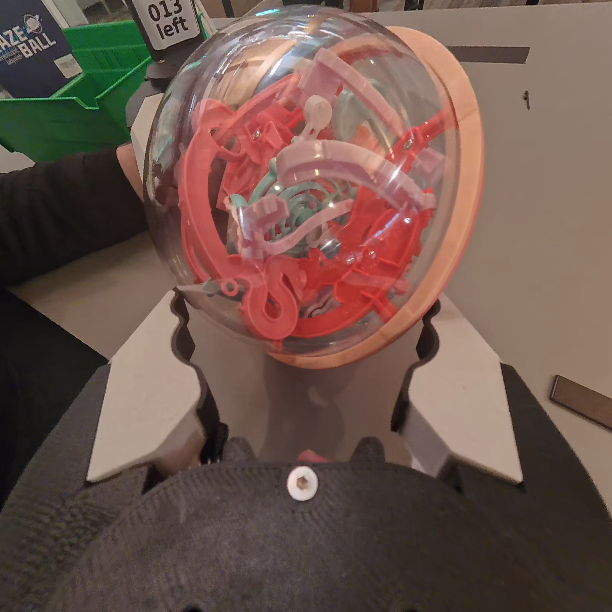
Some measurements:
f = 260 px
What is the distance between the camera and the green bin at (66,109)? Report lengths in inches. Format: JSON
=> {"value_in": 11}
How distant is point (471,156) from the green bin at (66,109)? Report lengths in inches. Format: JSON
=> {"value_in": 16}
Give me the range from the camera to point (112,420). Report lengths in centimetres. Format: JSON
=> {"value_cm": 6}
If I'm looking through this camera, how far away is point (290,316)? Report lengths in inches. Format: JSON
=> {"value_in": 4}
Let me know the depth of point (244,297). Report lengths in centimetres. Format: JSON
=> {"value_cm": 10}
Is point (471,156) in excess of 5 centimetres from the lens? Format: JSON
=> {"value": true}
